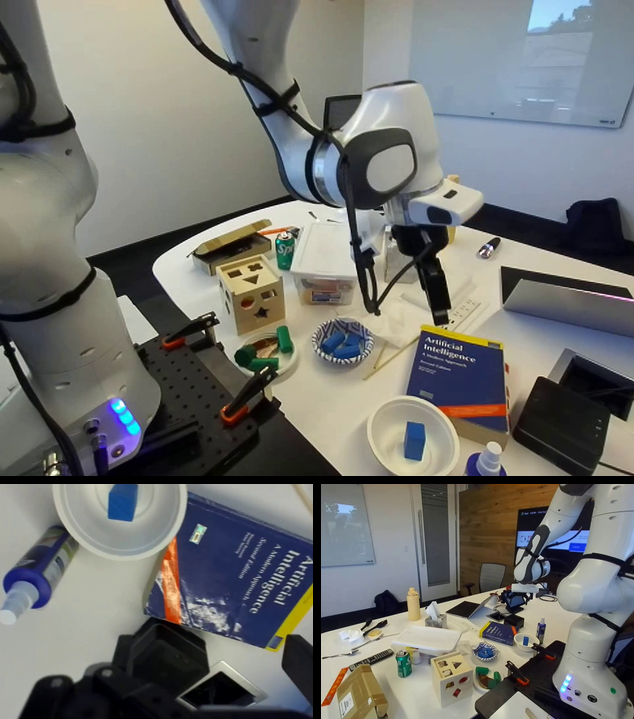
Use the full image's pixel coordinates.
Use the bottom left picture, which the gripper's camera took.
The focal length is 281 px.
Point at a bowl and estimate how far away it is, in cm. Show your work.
Location: (156, 516)
Opposite edges: (60, 517), (183, 517)
Apparent size = 183 - 60 = 123 px
Physical size ≈ 15.4 cm
Depth = focal length × physical size / apparent size = 281 × 15.4 / 123 = 35.2 cm
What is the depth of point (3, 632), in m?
0.53
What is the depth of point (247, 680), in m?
0.60
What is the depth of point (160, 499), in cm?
37.8
